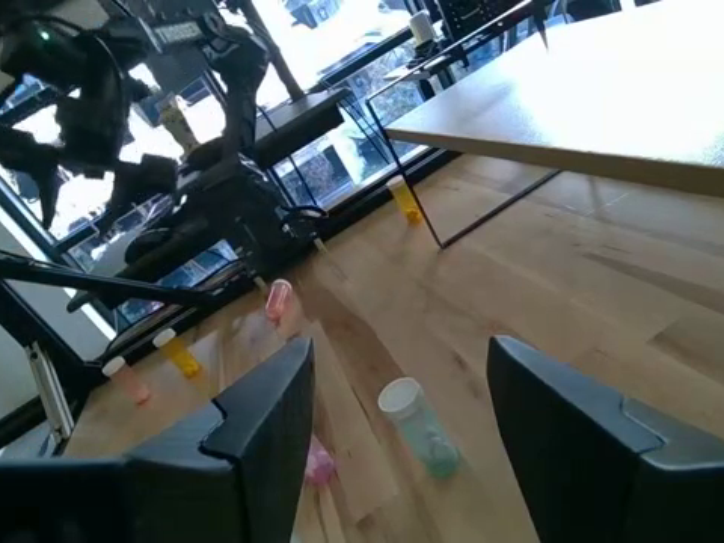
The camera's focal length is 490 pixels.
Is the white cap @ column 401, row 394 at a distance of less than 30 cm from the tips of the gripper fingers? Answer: yes
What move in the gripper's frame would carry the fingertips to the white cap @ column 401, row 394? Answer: right: 1.1 cm, down: 11.1 cm, forward: 14.6 cm
